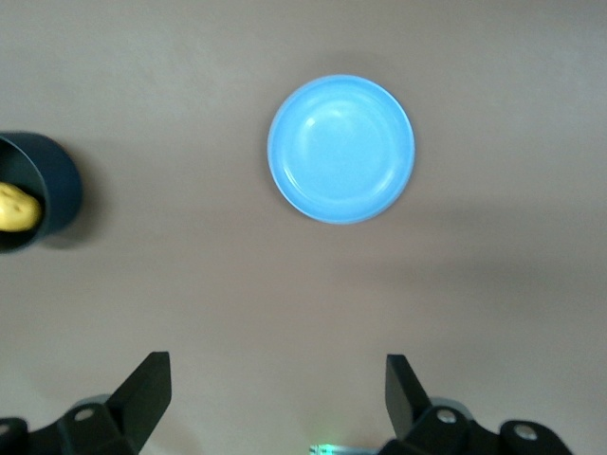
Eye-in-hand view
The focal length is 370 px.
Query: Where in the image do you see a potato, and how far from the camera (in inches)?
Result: <17, 207>, 20.0 in
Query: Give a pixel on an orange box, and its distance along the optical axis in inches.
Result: Not in this picture
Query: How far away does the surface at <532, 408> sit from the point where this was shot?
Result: 24.0 in
